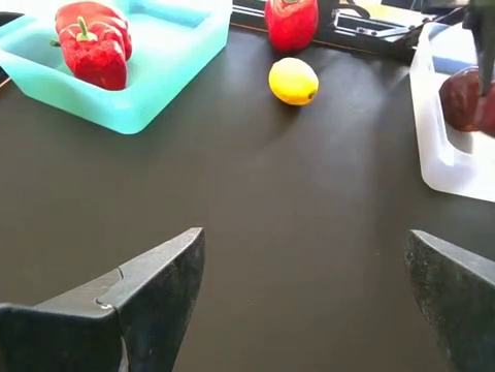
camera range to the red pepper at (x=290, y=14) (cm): 45.4
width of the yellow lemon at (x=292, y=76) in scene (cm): 6.0
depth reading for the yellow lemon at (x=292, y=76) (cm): 40.4
